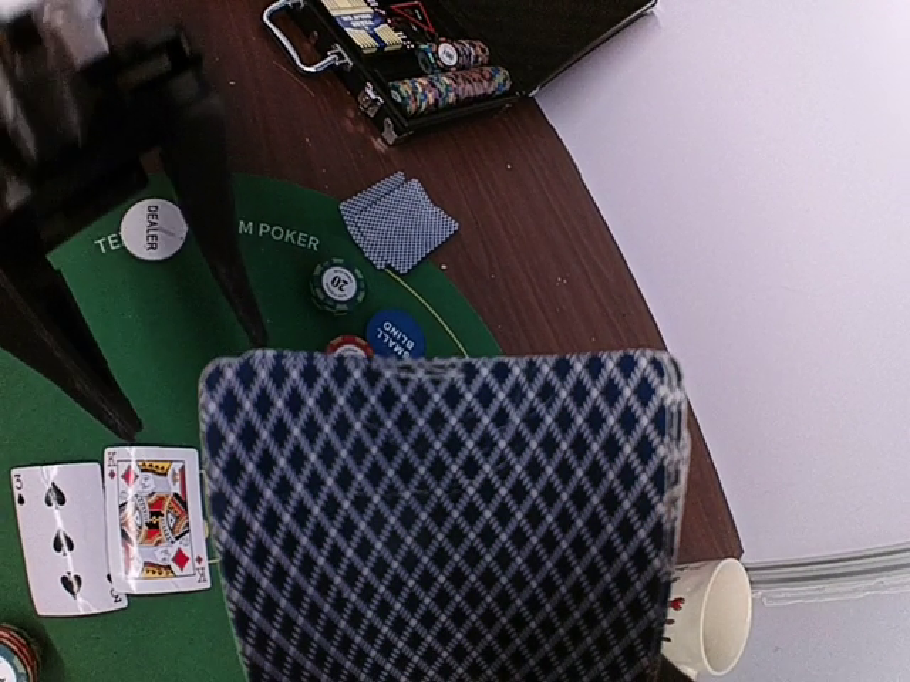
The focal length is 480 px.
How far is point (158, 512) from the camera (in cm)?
22.4
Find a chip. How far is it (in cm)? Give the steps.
Location: (336, 283)
Edge pixels: (317, 267), (356, 306)
Span in pixels = √((356 − 317)² + (306 − 267)²) = 55 px
Real span ≈ 4.0 cm
Distance from the camera = focal length × real span ÷ span in pixels = 480 × 4.0 ÷ 55 = 34.9 cm
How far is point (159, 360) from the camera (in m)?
0.26
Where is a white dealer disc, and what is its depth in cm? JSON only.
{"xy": [152, 226], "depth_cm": 27.3}
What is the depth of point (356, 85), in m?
0.41
